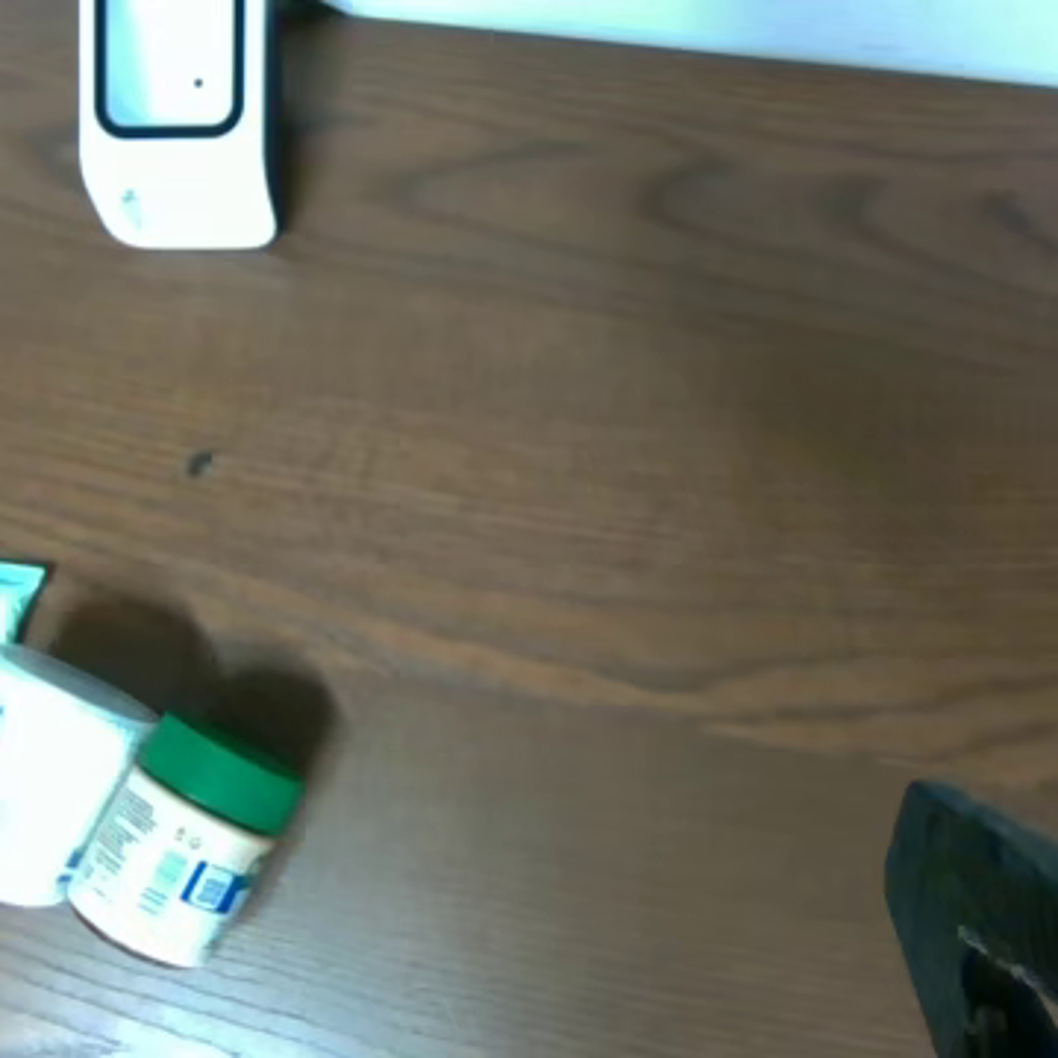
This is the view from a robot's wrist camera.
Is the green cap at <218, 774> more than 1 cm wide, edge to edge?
yes
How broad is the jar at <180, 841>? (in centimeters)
The jar at <180, 841> is roughly 6.4 cm across.
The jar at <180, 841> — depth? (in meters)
The estimated depth of the jar at <180, 841> from the camera is 0.365 m.
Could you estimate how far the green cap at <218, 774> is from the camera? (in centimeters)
The green cap at <218, 774> has a depth from the camera of 37.2 cm.
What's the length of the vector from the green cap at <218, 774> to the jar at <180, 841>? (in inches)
The straight-line distance between the green cap at <218, 774> and the jar at <180, 841> is 1.1 in.
